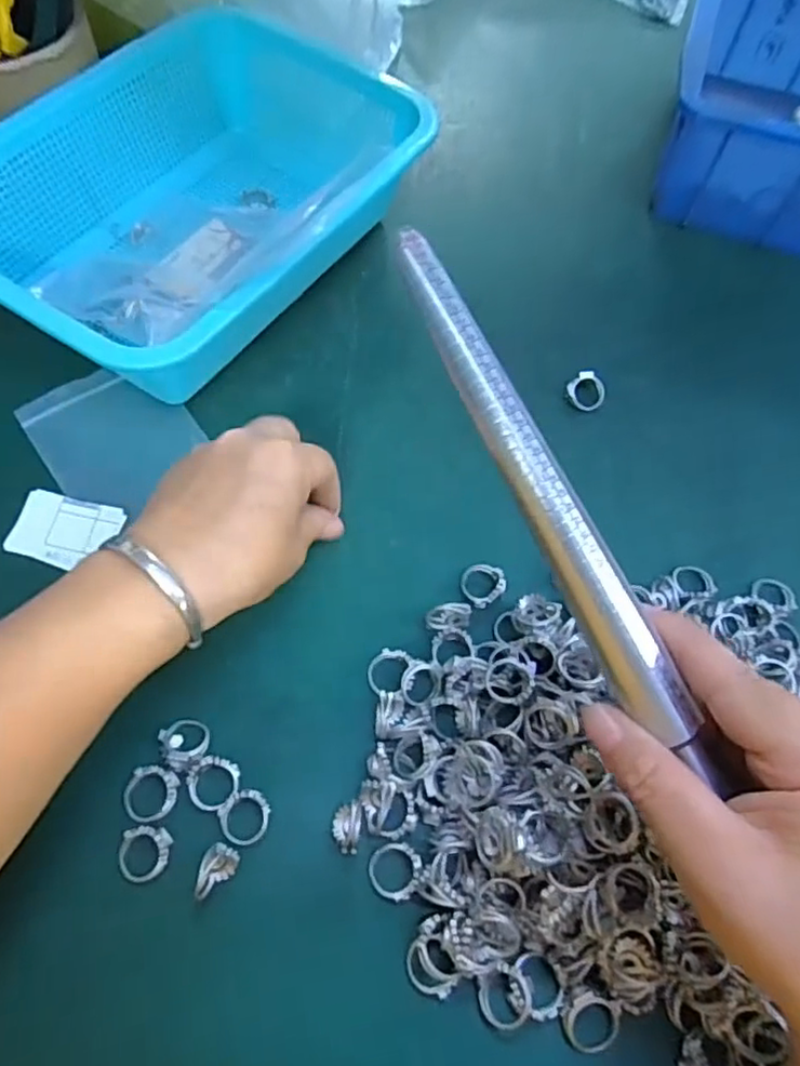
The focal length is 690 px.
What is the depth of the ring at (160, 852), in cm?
28.7
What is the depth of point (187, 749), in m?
0.304
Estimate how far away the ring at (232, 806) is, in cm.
29.7
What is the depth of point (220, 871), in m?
0.278
